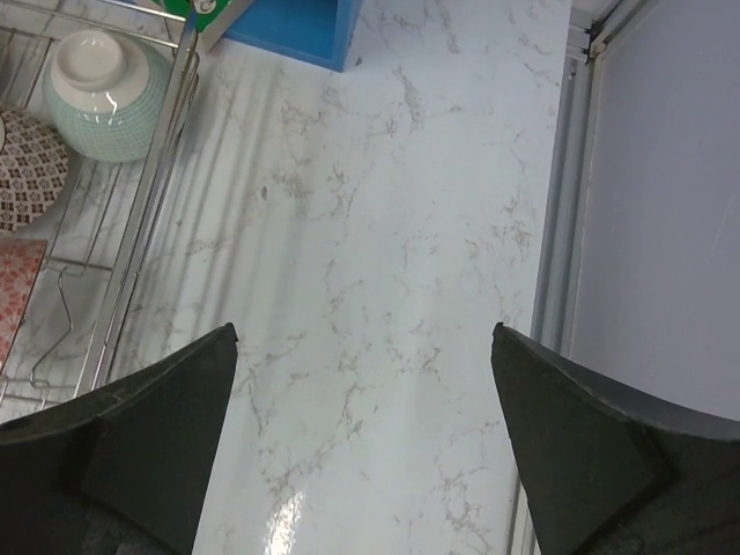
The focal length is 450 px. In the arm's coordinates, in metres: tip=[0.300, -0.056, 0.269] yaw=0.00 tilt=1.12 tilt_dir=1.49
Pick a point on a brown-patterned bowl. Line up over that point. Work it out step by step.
Brown-patterned bowl: pixel (35, 158)
Spot straight below the gripper: (318, 374)
Gap right in the image ~ -0.221 m
Gap up in the image ~ 0.156 m
Image right, in the arm's axes = (cos(yaw), sin(yaw)) = (cos(0.00), sin(0.00)) = (1.000, 0.000)
Image up, in the arm's axes = (-sin(yaw), cos(yaw)) = (0.000, 1.000)
Move = gap right * image right + gap up * image up = -0.221 * (1.000, 0.000) + 0.156 * (0.000, 1.000) = (-0.221, 0.156) m
New position = tip + move = (0.300, -0.056) + (-0.221, 0.156) = (0.079, 0.100) m
Length of the move = sqrt((-0.221)**2 + 0.156**2) = 0.271 m
Lined up already (within 0.02 m)? 0.271 >= 0.02, so no
